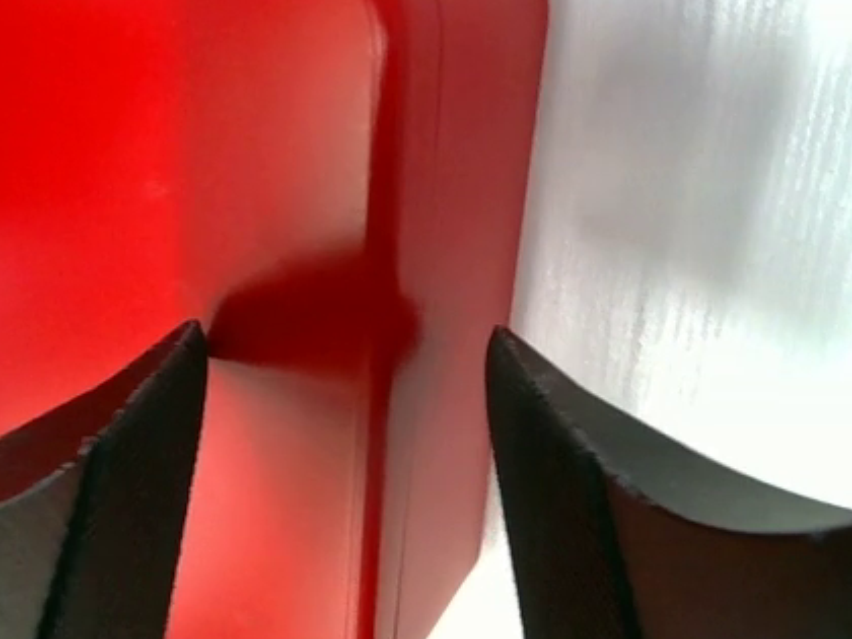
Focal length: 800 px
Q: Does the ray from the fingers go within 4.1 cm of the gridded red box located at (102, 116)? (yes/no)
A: no
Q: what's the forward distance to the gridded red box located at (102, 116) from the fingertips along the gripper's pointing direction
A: 0.030 m
